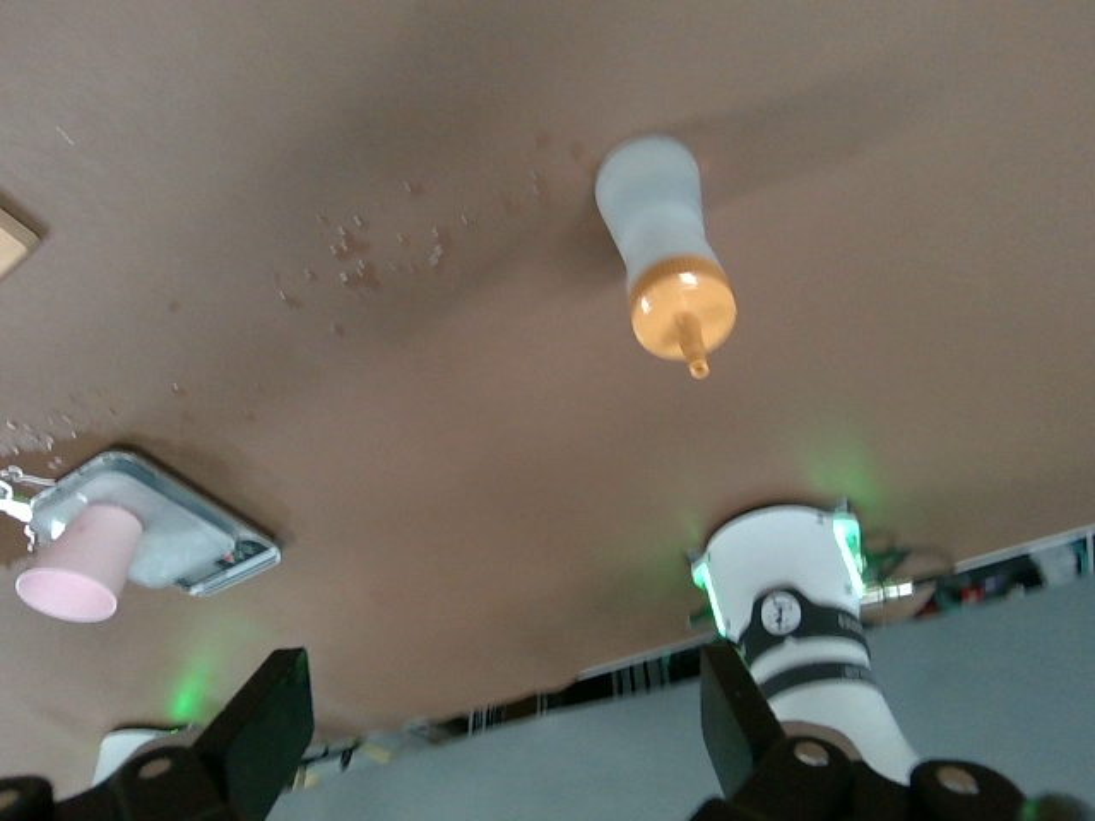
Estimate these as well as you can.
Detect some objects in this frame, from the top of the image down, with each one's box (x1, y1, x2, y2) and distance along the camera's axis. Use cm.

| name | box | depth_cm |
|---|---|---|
| clear bottle with orange cap | [595, 137, 737, 378] | 39.4 |
| pink cup | [15, 503, 144, 623] | 54.7 |

